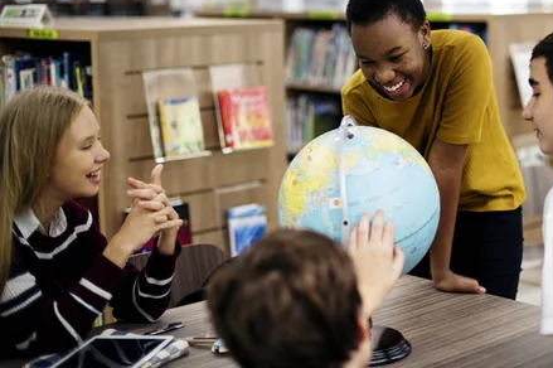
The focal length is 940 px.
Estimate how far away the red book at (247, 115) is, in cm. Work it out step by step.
Edge pixels: (240, 88), (248, 149)
Real size ≈ 29.1 cm
Size in pixels = √((248 - 240)² + (149 - 88)²) = 62 px
Distance = focal length · real size / size in pixels = 940 · 29.1 / 62 = 441.2 cm
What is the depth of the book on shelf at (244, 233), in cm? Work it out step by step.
Edge pixels: (237, 205), (237, 255)
Real size ≈ 23.8 cm
Size in pixels = 255 - 205 = 50 px
Distance = focal length · real size / size in pixels = 940 · 23.8 / 50 = 447.4 cm
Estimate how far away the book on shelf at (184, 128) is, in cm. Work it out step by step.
Edge pixels: (176, 98), (185, 158)
Real size ≈ 27.2 cm
Size in pixels = √((185 - 176)² + (158 - 98)²) = 61 px
Distance = focal length · real size / size in pixels = 940 · 27.2 / 61 = 419.1 cm
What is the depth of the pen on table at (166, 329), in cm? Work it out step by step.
Edge pixels: (146, 334), (182, 322)
Real size ≈ 9.6 cm
Size in pixels = √((182 - 146)² + (334 - 322)²) = 38 px
Distance = focal length · real size / size in pixels = 940 · 9.6 / 38 = 237.5 cm
